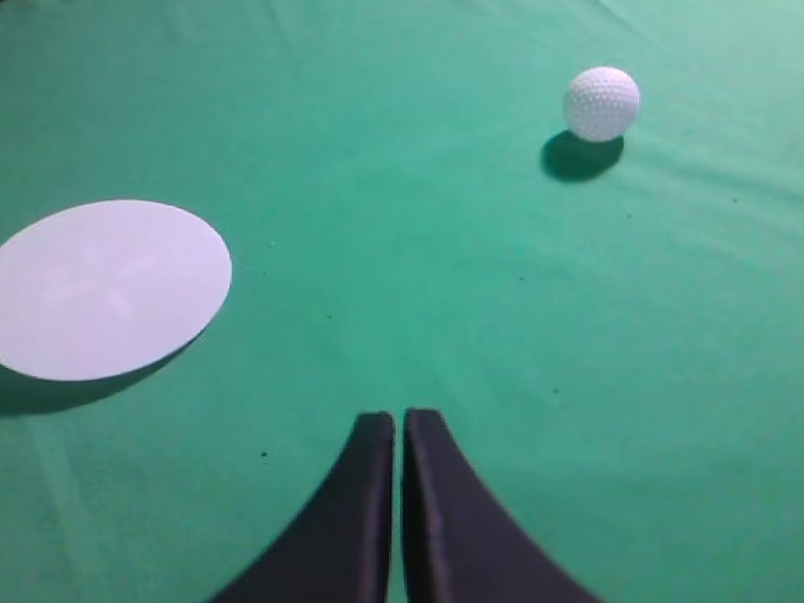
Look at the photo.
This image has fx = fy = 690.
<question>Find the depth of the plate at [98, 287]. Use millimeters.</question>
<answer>331</answer>
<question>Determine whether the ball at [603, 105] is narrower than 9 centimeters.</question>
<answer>Yes.</answer>
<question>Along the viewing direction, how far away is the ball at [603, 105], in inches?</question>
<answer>14.1</answer>
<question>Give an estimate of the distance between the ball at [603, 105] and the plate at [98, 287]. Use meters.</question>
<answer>0.269</answer>
